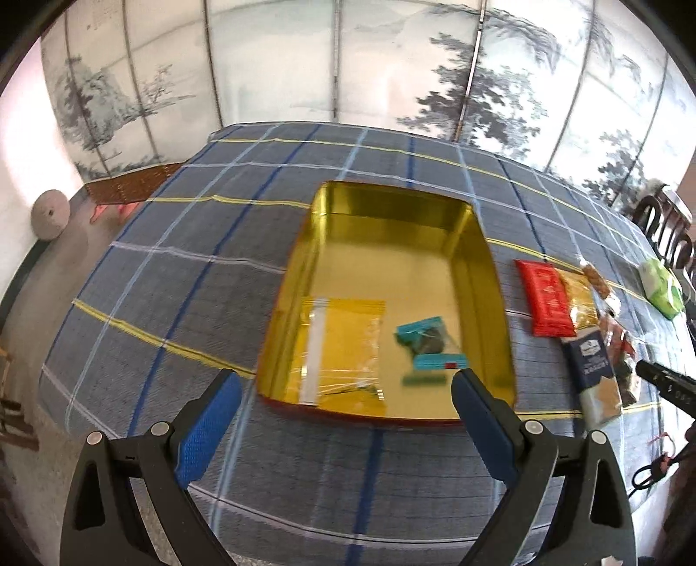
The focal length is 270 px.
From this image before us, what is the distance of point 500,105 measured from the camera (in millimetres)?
700

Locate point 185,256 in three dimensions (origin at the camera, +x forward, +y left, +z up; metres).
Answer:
(0.277, 0.194, 0.048)

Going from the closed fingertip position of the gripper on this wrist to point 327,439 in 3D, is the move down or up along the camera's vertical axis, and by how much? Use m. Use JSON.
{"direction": "down", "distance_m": 0.071}

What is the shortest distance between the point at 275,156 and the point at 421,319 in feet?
1.239

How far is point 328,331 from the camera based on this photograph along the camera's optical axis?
0.208 metres

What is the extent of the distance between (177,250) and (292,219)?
152 mm

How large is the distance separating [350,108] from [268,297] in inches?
38.39

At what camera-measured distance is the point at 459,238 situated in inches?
11.98

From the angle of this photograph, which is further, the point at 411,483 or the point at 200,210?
the point at 200,210

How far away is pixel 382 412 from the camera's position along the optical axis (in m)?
0.179

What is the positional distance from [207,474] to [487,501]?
219mm

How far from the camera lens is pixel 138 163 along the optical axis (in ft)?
3.503

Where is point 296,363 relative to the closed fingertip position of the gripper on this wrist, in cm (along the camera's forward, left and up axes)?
(6.3, 3.7, -1.5)

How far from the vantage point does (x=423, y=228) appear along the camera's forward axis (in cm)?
31.1

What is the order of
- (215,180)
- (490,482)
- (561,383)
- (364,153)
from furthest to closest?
(364,153)
(215,180)
(561,383)
(490,482)

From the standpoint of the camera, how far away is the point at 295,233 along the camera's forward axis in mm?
300

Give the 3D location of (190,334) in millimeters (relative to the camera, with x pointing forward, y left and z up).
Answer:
(220, 147, -36)

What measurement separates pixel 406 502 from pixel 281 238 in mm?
286

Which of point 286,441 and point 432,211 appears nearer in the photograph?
point 286,441

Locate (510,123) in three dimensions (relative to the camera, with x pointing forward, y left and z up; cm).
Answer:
(75.4, -65.1, 68.5)

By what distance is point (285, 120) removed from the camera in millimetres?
925

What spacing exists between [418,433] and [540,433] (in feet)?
0.451

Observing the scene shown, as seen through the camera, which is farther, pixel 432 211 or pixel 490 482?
pixel 432 211

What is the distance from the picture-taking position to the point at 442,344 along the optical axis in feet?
0.648

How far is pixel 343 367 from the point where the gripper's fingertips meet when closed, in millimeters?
63

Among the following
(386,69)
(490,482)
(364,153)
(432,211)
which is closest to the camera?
(490,482)

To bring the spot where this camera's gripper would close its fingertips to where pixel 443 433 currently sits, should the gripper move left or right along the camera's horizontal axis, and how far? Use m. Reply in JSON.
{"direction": "right", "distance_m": 0.076}
